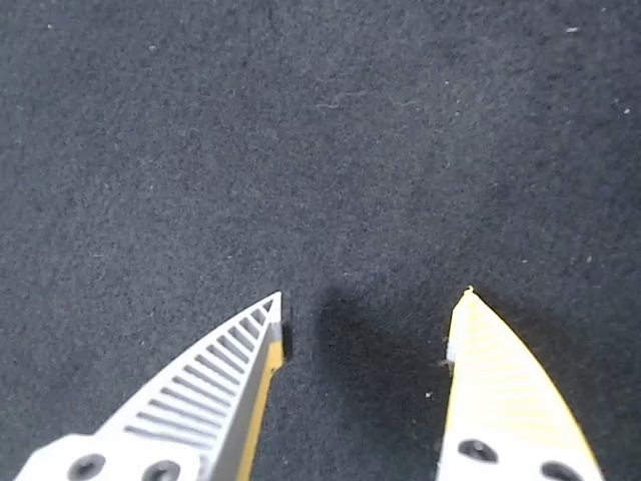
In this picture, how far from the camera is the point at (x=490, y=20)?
0.148 m
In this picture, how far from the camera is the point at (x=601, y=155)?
0.136 m
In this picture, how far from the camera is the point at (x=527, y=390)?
0.091 m
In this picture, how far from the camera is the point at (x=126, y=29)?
0.187 m
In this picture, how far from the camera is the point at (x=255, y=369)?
0.105 m
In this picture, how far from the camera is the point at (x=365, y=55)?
0.159 m
